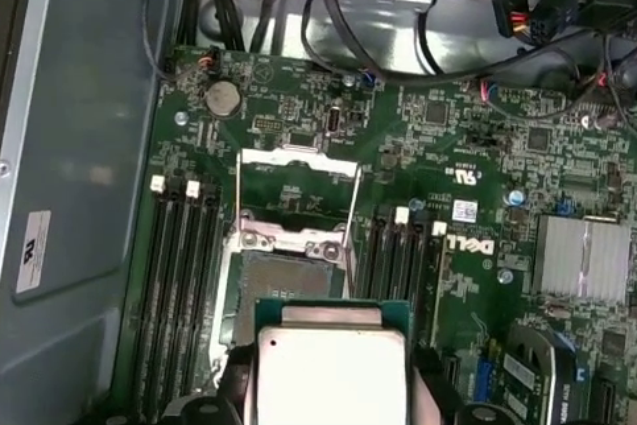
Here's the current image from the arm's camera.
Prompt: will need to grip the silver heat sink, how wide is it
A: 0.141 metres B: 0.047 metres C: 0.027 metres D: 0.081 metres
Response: B

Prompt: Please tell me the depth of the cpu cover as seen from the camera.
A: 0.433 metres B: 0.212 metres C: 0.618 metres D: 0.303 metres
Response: D

